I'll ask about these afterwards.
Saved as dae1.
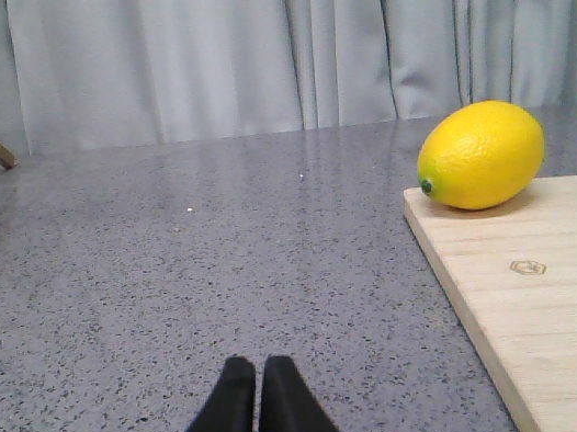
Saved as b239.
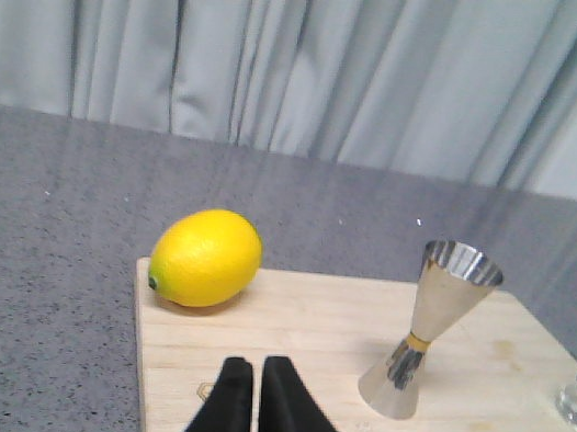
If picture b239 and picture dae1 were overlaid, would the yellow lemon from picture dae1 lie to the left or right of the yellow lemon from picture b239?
right

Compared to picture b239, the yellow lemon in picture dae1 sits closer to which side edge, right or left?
right

